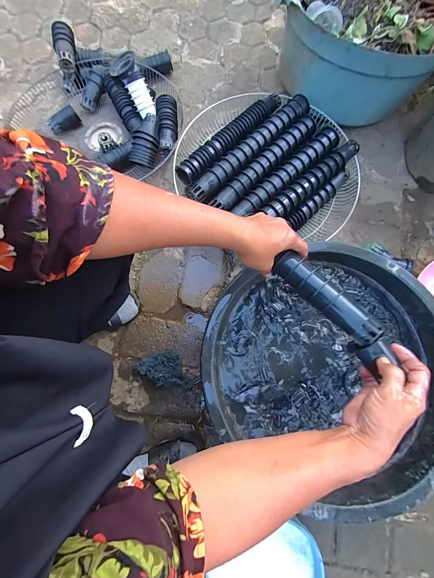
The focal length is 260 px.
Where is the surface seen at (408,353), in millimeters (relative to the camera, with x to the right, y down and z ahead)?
(236, 78, 318)

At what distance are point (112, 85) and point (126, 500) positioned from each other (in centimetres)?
87.7

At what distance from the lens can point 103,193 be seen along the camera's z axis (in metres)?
0.203

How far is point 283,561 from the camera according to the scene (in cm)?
47.9

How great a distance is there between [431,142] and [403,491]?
2.342 feet

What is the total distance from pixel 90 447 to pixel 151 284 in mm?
380

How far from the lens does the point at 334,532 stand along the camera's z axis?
1.790 ft

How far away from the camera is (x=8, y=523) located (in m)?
0.178

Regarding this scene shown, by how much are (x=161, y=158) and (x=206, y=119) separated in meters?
0.221

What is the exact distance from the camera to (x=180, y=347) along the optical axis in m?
0.597

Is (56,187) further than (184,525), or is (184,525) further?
(184,525)

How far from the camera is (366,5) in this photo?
0.506 metres

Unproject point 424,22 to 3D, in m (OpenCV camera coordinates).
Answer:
(0.425, -0.548, 0.498)

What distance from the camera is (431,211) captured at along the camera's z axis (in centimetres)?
66.3

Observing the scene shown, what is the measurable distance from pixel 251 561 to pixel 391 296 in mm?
547

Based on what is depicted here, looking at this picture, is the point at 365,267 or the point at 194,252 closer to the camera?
the point at 365,267

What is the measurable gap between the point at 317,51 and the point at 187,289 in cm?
58.3

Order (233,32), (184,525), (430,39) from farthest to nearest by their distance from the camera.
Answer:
(233,32) > (430,39) > (184,525)

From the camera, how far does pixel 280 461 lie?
27.3cm

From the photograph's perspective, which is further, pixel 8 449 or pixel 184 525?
pixel 184 525

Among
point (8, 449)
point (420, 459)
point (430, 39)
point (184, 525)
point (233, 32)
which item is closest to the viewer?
point (8, 449)

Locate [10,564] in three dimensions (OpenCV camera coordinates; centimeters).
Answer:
(-11.7, 15.5, 15.4)

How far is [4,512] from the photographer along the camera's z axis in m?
0.184
